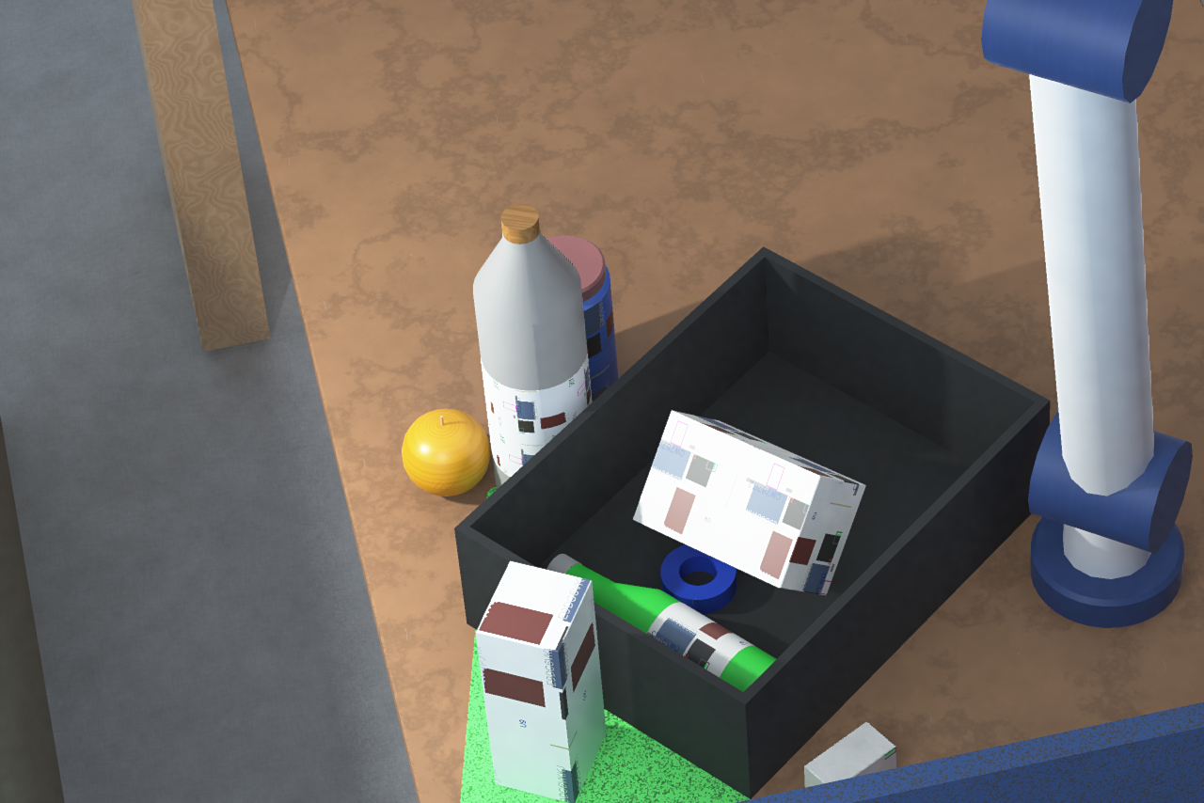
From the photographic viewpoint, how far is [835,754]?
3231 millimetres

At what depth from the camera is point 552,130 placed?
379.2 centimetres

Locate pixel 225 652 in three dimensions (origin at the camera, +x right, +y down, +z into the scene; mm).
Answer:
(-407, 271, 4430)

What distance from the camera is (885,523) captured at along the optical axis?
3435 millimetres

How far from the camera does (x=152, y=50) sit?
4396mm

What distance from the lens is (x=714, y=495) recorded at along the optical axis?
3.335m

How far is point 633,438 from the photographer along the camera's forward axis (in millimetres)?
3455

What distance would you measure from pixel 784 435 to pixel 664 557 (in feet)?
0.550

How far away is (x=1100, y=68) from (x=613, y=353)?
32.97 inches

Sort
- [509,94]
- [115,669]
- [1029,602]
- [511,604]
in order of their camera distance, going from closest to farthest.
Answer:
[511,604]
[1029,602]
[509,94]
[115,669]

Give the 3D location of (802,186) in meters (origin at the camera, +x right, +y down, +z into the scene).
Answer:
(0.182, -0.195, 3.721)

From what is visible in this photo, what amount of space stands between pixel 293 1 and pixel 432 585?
2.493ft

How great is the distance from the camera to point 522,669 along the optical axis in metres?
3.151

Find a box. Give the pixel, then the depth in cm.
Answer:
(542, 682), 315.3 cm

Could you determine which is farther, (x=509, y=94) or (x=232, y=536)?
(x=232, y=536)

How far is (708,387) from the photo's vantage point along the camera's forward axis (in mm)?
3521

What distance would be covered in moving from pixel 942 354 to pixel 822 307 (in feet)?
0.420

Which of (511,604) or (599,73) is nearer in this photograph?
(511,604)
